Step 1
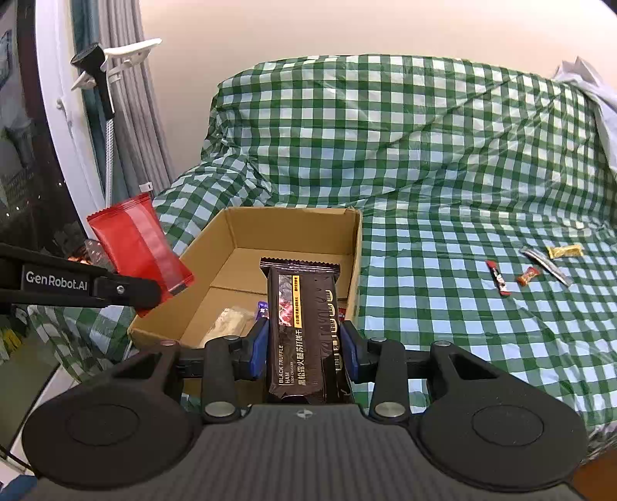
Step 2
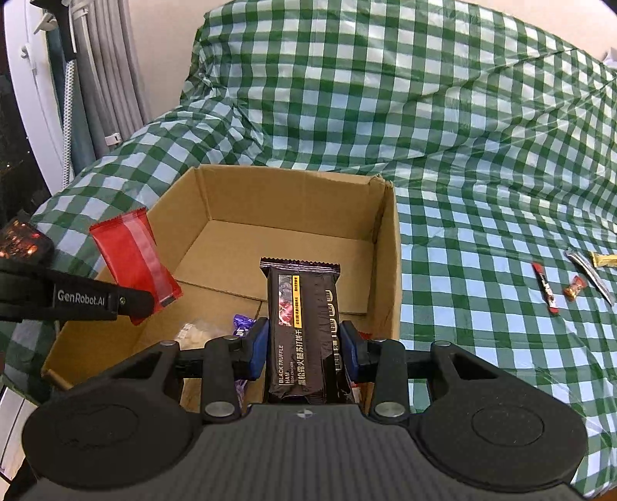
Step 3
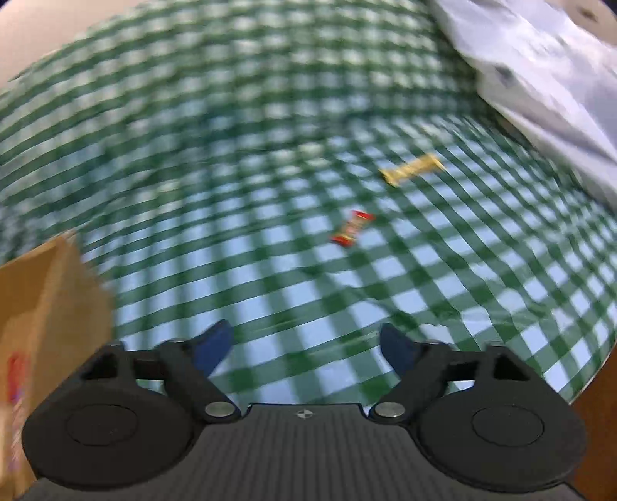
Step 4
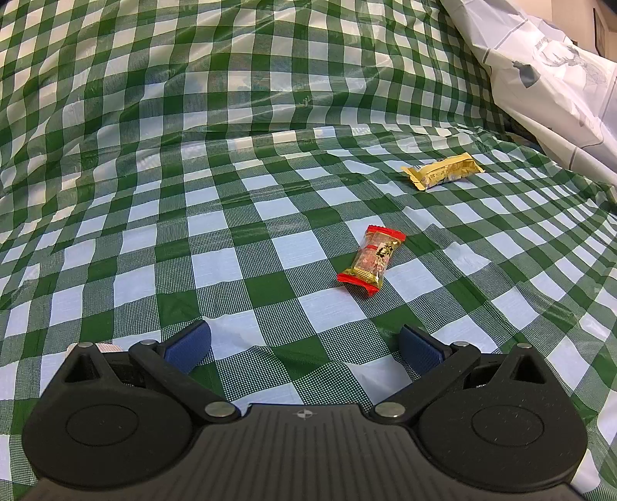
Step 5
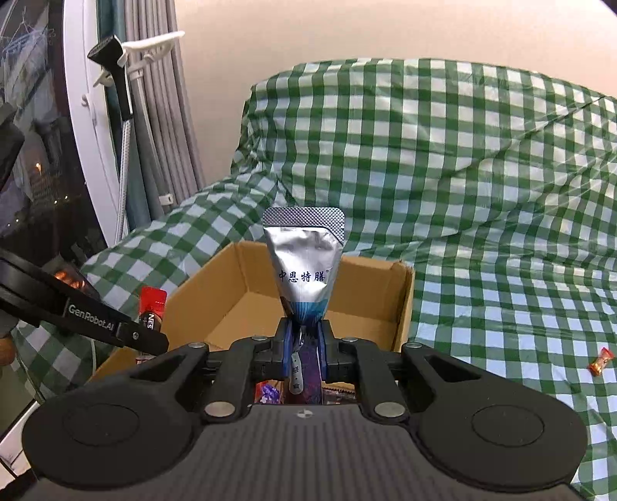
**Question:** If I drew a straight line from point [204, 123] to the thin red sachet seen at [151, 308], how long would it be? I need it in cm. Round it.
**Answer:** About 93 cm apart.

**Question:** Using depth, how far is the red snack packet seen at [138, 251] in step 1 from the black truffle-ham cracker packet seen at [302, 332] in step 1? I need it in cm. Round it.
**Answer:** It comes to 13 cm.

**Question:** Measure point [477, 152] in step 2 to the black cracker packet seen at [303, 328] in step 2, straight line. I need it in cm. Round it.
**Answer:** Close to 57 cm.

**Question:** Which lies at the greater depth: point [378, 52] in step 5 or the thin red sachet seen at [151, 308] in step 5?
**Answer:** Point [378, 52] in step 5 is farther.

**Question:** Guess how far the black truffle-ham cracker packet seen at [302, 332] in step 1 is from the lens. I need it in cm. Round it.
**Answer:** 14 cm or so.

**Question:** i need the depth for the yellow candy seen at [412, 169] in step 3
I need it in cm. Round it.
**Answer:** Its depth is about 46 cm.

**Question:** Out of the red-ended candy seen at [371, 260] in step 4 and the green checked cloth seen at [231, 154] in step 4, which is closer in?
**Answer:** It's the red-ended candy.

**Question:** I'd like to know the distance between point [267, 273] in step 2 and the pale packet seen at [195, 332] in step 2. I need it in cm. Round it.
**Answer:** 15 cm or so.

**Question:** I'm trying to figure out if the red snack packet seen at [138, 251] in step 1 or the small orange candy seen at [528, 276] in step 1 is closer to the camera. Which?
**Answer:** Should be the red snack packet.

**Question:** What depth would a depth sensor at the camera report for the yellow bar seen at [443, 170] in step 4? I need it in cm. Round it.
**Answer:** Maybe 29 cm.

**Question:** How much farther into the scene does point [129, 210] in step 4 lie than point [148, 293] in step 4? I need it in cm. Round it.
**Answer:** 8 cm, approximately.

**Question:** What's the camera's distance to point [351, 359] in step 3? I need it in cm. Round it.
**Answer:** Maybe 27 cm.

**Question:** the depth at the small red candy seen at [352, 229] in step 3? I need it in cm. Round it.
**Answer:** The camera is 40 cm from the small red candy seen at [352, 229] in step 3.

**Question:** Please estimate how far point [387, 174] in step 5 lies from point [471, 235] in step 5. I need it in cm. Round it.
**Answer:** Estimated: 22 cm.

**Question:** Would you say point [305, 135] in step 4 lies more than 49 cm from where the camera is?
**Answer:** no

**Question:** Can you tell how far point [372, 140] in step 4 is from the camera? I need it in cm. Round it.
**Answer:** The camera is 39 cm from point [372, 140] in step 4.

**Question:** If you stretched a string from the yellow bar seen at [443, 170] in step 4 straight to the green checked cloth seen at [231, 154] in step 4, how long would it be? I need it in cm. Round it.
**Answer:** Best guess: 25 cm.

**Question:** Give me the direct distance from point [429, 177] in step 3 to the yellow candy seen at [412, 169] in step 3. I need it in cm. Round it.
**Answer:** I get 4 cm.

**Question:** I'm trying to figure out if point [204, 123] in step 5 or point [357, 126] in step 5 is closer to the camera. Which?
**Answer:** Should be point [357, 126] in step 5.

